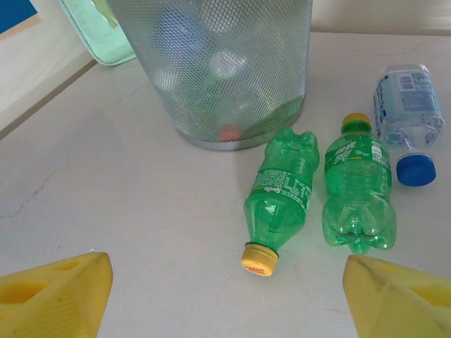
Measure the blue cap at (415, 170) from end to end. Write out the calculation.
Real span ≈ 3.3 cm
Edge pixels: (413, 154), (418, 186)
Apparent span = √((418 - 413)² + (186 - 154)²) = 32 px
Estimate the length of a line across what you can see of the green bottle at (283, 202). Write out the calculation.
Real span ≈ 5.5 cm
Edge pixels: (248, 194), (306, 208)
Apparent span = √((306 - 248)² + (208 - 194)²) = 60 px
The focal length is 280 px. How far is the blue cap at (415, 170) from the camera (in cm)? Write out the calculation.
Depth = focal length · real span / apparent span = 280 · 3.3 / 32 = 28.9 cm
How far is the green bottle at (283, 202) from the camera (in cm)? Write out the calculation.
Depth = focal length · real span / apparent span = 280 · 5.5 / 60 = 25.7 cm
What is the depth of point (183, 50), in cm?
24.6
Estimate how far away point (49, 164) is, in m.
0.449
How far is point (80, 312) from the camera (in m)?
0.076
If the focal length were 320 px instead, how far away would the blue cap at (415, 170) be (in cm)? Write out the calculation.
Depth = focal length · real span / apparent span = 320 · 3.3 / 32 = 33.0 cm
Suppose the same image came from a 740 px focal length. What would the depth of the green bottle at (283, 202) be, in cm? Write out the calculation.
Depth = focal length · real span / apparent span = 740 · 5.5 / 60 = 67.8 cm
